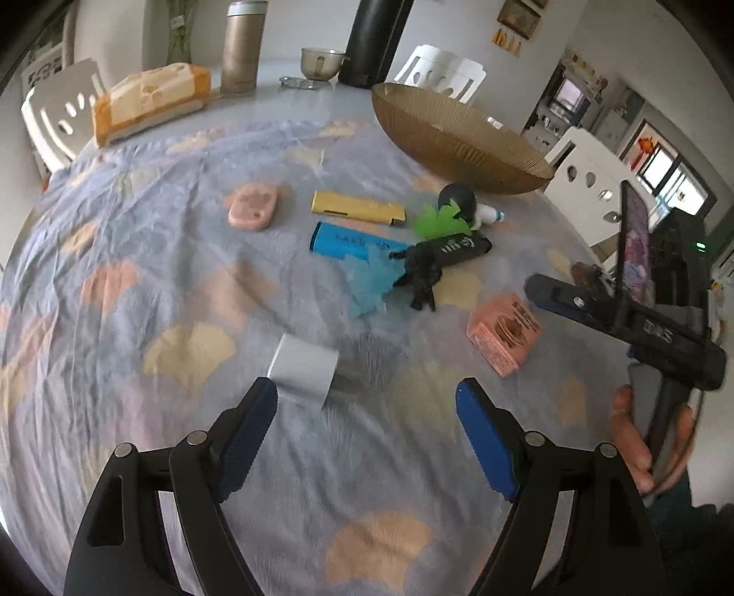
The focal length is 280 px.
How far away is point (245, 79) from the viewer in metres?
0.345

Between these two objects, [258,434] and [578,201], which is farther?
[578,201]

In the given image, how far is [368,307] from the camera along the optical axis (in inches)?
6.96

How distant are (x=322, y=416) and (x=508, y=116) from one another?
181.1 centimetres

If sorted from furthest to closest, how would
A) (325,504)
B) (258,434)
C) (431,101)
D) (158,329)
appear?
(431,101)
(158,329)
(325,504)
(258,434)

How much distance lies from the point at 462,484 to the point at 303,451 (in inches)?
3.58

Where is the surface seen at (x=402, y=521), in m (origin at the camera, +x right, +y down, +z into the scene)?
(0.020, 0.111, 0.114)

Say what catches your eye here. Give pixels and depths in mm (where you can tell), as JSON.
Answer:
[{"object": "tall black bottle", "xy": [376, 41]}, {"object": "blue box", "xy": [347, 240], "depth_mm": 195}, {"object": "yellow box", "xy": [357, 209], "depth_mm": 222}, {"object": "pink case", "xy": [253, 211], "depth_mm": 193}, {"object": "metal cup", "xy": [321, 61]}, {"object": "pale blue toy", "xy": [373, 284], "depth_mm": 175}]

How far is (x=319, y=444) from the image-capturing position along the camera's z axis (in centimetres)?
12.9

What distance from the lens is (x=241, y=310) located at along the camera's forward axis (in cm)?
15.8

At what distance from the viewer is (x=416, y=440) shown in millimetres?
141

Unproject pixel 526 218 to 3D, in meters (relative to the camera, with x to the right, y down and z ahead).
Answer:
(0.219, -0.119, 0.324)

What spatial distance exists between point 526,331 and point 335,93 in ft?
1.821

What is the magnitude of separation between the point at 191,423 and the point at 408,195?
0.880 ft

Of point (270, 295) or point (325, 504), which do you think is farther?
point (270, 295)

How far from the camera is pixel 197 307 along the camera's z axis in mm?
150

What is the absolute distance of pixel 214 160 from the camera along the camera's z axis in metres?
0.234

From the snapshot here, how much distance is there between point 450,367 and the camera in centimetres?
17.2
